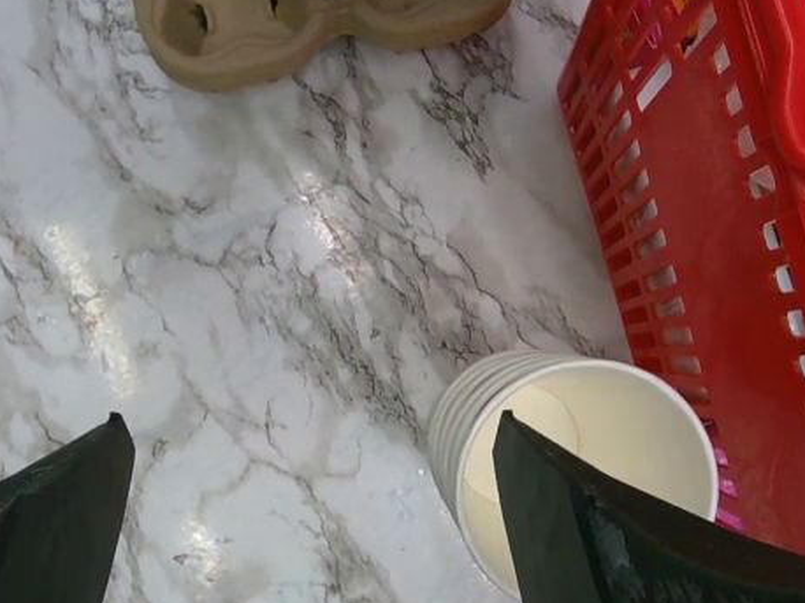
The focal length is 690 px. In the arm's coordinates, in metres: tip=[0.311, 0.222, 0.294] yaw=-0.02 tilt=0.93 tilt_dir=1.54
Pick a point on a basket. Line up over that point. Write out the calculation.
Basket: at (714, 160)
Spot straight below the gripper: (323, 408)
Gap right in the picture ≈ 0.150 m
Gap up in the picture ≈ 0.094 m
Picture right, in the arm's axes = (cos(yaw), sin(yaw)) = (cos(-0.02), sin(-0.02)) = (1.000, -0.020)
Picture up, in the arm's axes = (-sin(yaw), cos(yaw)) = (0.020, 1.000)
Move = gap right × picture right + gap up × picture up = 0.150 × (1.000, -0.020) + 0.094 × (0.020, 1.000) = (0.152, 0.091) m
New position = tip + move = (0.311, 0.222) + (0.152, 0.091) = (0.463, 0.313) m
Distance to move = √(0.152² + 0.091²) = 0.177 m
Lined up before the move (within 0.02 m)? 0.177 ≥ 0.02, so no
